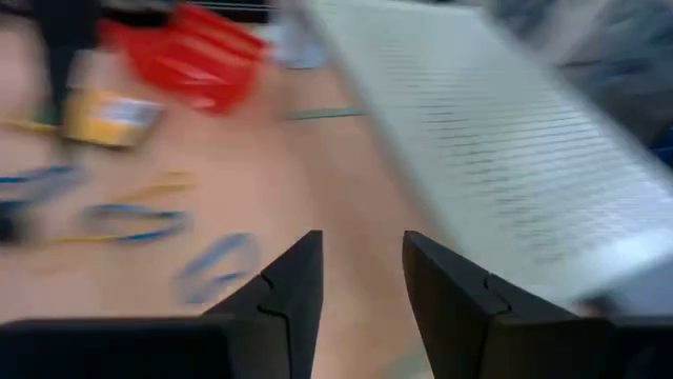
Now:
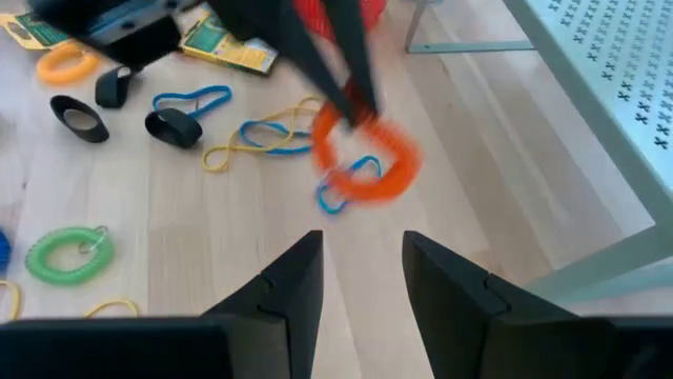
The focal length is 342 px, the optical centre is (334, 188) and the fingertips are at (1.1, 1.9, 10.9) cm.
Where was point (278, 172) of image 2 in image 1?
[133, 261]
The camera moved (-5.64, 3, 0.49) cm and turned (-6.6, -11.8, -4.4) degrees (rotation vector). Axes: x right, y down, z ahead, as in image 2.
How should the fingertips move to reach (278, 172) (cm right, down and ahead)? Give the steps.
Same point in image 1: (133, 261)
Lens distortion: small
Corrected for the turn = (133, 261) rotated by (6.6, 11.8, 4.4) degrees = (218, 204)
Shift in x = 218 - 278 = -60 px
Pixels from centre = 218 - 334 = -116 px
Depth = (focal length · move right - pixels from centre · move ahead) / shift = (342 · (-5.64) - (-116) · 0.49) / (-60) = (-1928.88 - (-56.84)) / (-60) = -1872.04 / (-60) = 31.2 cm
Right of the camera = (x - centre x) · depth / focal length = (278 - 334) · 31.2 / 342 = -5.1 cm
Down from the camera = (y - centre y) · depth / focal length = (172 - 188) · 31.2 / 342 = -1.5 cm
Offset = (right, down, depth) - fingertips = (-5.1, -1.5, 31.2) - (1.1, 1.9, 10.9) = (-6.2, -3.4, 20.3) cm
Between the fingers? no
